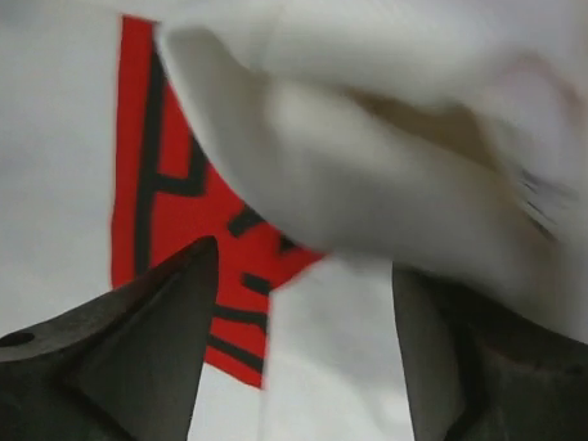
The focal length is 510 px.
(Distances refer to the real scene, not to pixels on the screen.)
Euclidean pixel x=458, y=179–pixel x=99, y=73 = 12 cm
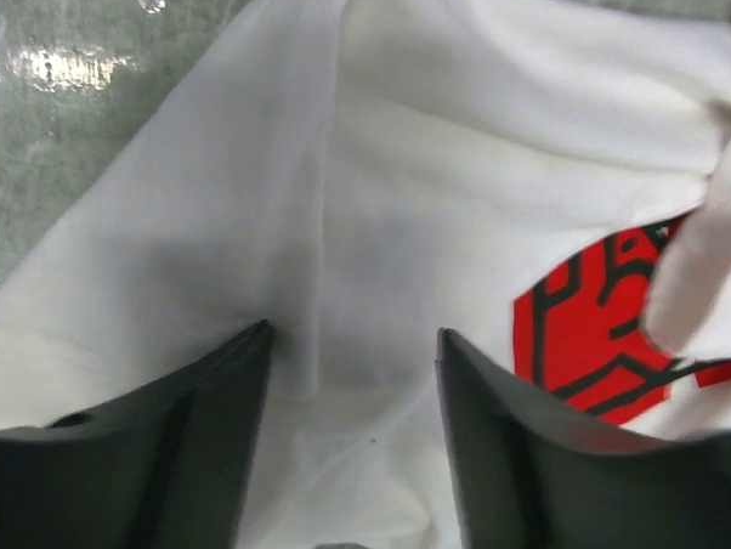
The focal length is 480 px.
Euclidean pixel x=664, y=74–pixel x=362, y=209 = 13 cm
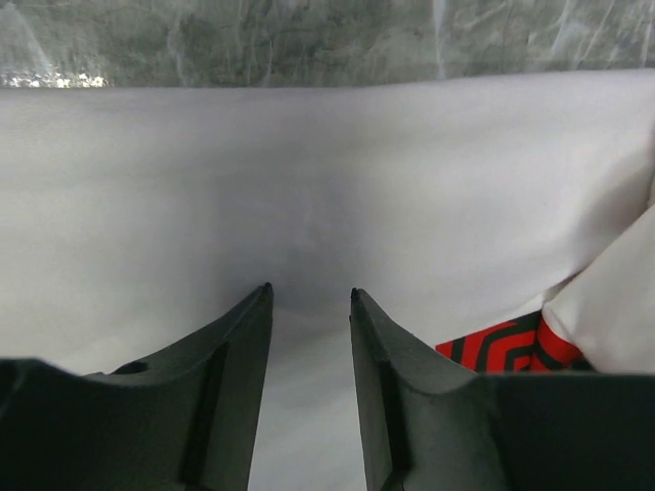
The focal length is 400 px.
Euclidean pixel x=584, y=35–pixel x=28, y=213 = 22 cm
